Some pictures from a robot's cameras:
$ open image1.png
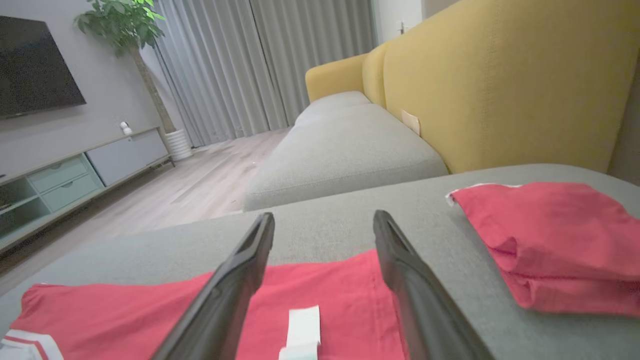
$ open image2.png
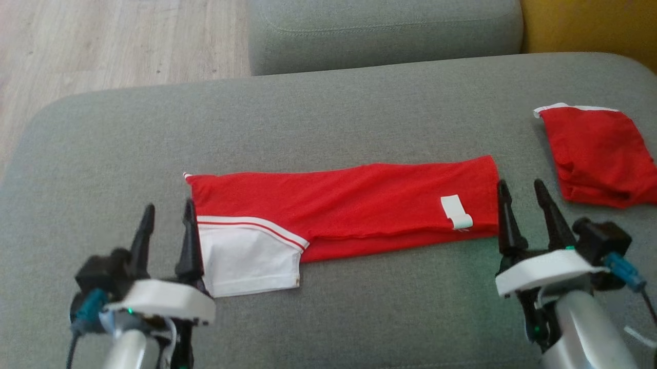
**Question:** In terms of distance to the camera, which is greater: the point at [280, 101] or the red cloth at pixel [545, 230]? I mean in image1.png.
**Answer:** the point at [280, 101]

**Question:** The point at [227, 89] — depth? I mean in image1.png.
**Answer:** 11.8 feet

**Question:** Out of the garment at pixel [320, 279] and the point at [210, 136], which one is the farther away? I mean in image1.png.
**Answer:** the point at [210, 136]

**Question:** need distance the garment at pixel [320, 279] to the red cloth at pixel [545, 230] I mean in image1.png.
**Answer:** 0.6 feet

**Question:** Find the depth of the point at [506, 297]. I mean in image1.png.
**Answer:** 0.6 feet

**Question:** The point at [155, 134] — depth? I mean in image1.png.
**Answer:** 8.9 feet

